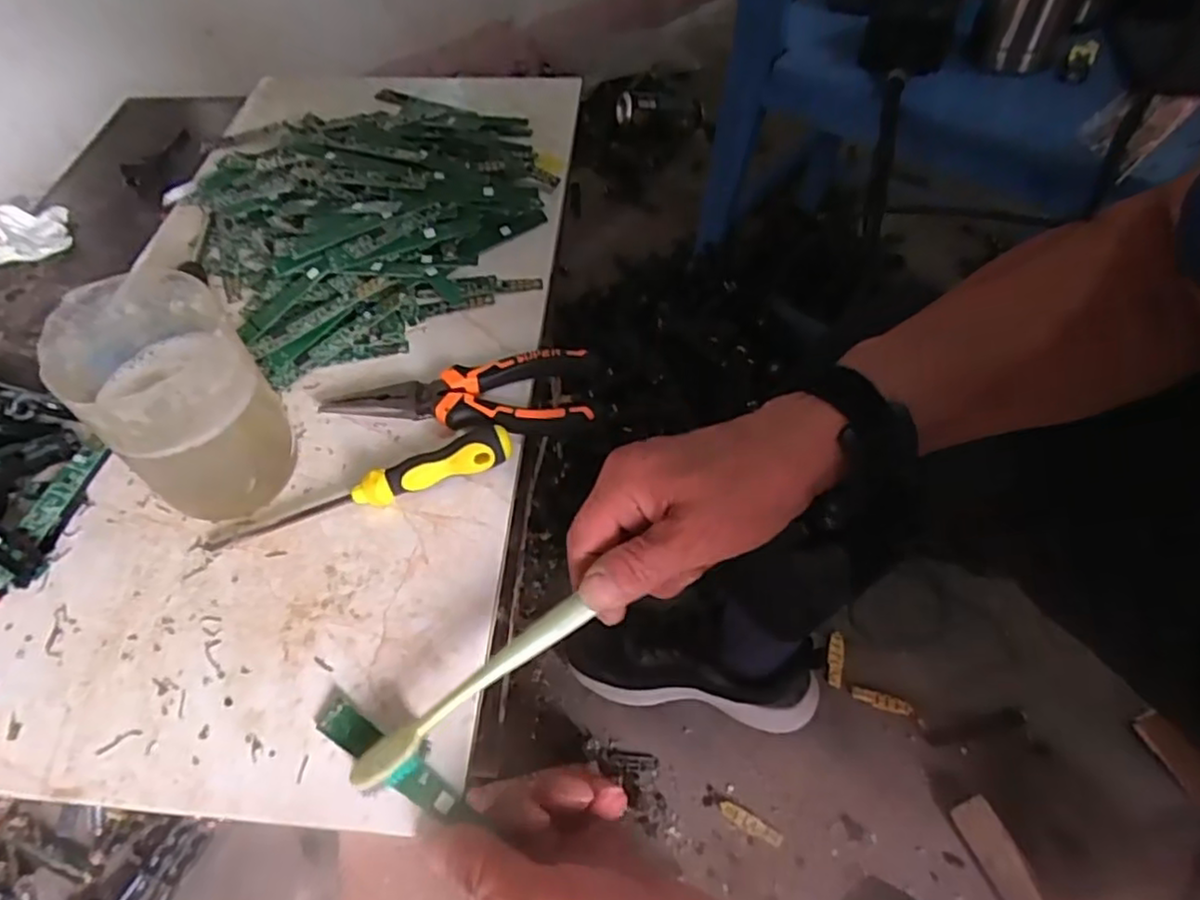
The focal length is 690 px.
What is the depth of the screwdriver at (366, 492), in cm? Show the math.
Opposite edges: (202, 545), (510, 438)
Actual span across the view ≈ 17.0 cm
Apparent span = sqrt((510 - 202)^2 + (545 - 438)^2) = 326 px
Distance = focal length * actual span / apparent span = 690 * 17.0 / 326 = 36.0 cm
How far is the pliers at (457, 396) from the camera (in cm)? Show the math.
Opposite edges: (326, 400), (563, 377)
Actual span across the view ≈ 13.6 cm
Apparent span = sqrt((563 - 326)^2 + (400 - 377)^2) = 238 px
Distance = focal length * actual span / apparent span = 690 * 13.6 / 238 = 39.4 cm
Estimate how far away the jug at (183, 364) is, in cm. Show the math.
Opposite edges: (148, 244), (262, 508)
Actual span across the view ≈ 13.9 cm
Apparent span = sqrt((262 - 148)^2 + (508 - 244)^2) = 288 px
Distance = focal length * actual span / apparent span = 690 * 13.9 / 288 = 33.3 cm
